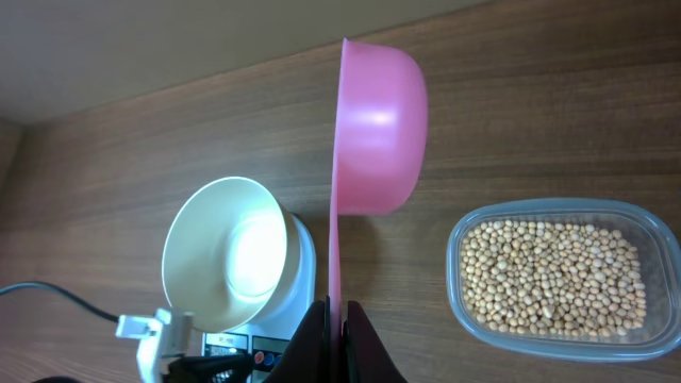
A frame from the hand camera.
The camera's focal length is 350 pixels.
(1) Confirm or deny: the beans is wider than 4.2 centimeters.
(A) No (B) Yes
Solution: (B)
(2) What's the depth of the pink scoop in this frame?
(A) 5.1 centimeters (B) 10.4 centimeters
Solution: (B)
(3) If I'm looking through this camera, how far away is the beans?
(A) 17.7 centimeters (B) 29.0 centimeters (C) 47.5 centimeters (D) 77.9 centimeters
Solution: (B)
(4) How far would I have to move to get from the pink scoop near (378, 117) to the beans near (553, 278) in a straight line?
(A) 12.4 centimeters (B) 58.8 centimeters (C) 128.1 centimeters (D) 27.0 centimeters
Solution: (D)
